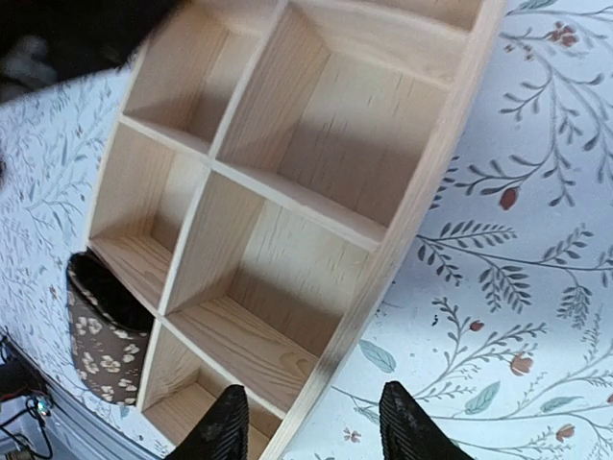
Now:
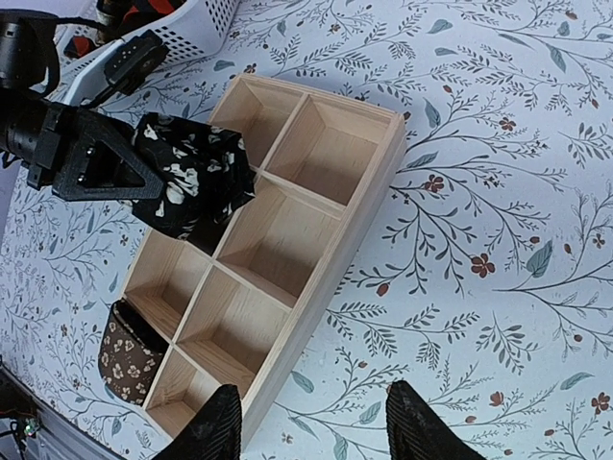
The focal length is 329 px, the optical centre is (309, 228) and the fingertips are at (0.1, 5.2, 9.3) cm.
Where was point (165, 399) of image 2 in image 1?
[170, 389]
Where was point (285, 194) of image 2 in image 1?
[330, 46]
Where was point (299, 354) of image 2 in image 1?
[373, 314]
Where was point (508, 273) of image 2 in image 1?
out of view
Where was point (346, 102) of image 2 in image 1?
out of view
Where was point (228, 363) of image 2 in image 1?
[254, 334]
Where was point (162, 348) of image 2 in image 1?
[146, 324]
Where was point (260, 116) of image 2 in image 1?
out of view
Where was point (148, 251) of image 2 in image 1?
[115, 167]
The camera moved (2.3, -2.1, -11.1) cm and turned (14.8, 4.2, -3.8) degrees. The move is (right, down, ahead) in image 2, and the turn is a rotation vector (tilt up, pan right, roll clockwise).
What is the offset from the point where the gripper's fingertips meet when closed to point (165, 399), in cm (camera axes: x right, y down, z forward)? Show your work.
Same point in image 1: (170, 389)
Lens distortion: too large to triangulate
Estimated depth ~ 24.3 cm
Right of the camera ~ -12.6 cm
Down from the camera ~ 15.1 cm
Offset = (right, down, depth) - fingertips = (-12.6, 15.1, 24.3) - (0.1, 5.2, 9.3) = (-12.7, 9.9, 15.0) cm
Between the fingers? no
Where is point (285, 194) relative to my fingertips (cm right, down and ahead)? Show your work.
Same point in image 1: (330, 46)
Lens distortion: too large to triangulate
Estimated depth ~ 27.1 cm
Right of the camera = (x - centre x) * depth / focal length = (285 - 309) * 27.1 / 329 = -2.0 cm
Down from the camera = (y - centre y) * depth / focal length = (194 - 228) * 27.1 / 329 = -2.8 cm
Offset = (right, down, depth) - fingertips = (-2.0, -2.8, 27.1) - (0.1, 5.2, 9.3) = (-2.1, -8.0, 17.8) cm
Between the fingers? no
